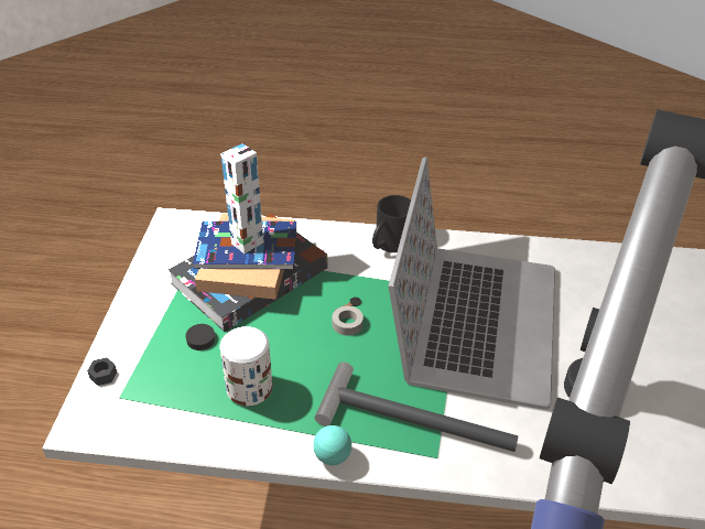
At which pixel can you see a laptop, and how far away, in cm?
(470, 315), 133.0 cm

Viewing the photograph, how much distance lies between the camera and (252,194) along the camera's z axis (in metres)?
1.278

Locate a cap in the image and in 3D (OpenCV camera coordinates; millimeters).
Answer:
(201,336), at (-256, 122, 1279)

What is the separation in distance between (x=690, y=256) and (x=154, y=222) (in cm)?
105.2

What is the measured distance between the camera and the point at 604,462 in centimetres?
75.5

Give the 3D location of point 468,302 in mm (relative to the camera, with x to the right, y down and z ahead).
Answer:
(206, 67, 1354)

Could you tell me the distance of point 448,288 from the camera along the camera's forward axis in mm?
1381

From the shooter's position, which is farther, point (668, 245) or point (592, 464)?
point (668, 245)

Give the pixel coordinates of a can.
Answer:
(247, 365)

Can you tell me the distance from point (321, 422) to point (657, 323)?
24.50 inches

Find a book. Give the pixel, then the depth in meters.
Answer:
[258,258], 1.333 meters

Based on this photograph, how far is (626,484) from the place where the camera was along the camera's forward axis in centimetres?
110.3

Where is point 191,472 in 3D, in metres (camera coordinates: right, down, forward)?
(-0.241, 0.310, 1.127)

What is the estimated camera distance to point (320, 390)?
3.991 ft

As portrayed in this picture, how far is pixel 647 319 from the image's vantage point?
821 millimetres

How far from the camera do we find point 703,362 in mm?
1279

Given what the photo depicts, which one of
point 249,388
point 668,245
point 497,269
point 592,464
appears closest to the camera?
point 592,464

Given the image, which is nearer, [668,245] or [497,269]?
[668,245]

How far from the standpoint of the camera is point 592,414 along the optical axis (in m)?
0.775

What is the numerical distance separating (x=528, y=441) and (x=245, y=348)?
0.448 metres

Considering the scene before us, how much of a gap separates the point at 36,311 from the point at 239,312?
5.068 ft
